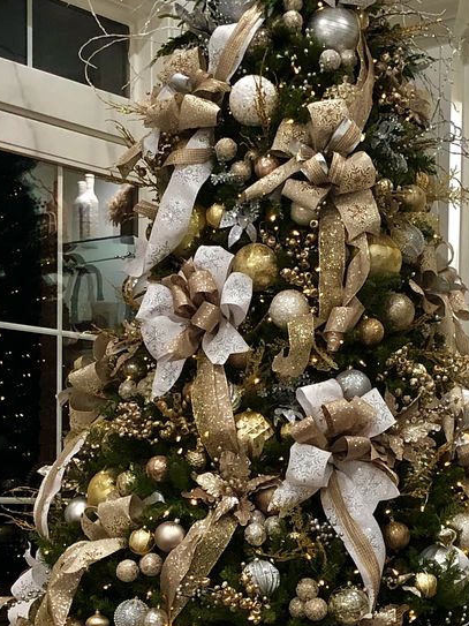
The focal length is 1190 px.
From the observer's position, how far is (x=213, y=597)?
6.88ft

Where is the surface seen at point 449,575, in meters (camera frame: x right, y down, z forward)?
(0.40, 0.48, 2.15)

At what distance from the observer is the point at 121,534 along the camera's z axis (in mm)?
2205

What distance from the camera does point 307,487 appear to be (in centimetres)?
210

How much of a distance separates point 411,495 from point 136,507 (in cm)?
51

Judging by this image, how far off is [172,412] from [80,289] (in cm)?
127

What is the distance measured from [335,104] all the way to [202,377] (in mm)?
571

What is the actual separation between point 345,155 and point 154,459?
26.7 inches

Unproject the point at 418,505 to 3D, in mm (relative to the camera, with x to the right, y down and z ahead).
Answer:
(349, 364, 2227)

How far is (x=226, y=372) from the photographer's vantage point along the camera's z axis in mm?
2281

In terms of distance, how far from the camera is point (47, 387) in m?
3.34

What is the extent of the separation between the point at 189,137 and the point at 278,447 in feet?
2.17

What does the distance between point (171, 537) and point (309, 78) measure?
0.92 meters

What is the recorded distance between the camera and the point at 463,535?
223 cm

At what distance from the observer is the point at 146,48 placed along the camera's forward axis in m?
3.64

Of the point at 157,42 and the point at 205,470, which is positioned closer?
the point at 205,470

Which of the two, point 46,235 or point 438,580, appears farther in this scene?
point 46,235

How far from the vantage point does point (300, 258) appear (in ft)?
7.45

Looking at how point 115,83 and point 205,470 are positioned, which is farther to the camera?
point 115,83

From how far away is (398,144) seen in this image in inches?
96.5

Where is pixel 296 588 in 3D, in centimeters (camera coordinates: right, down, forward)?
(11, 49, 209)
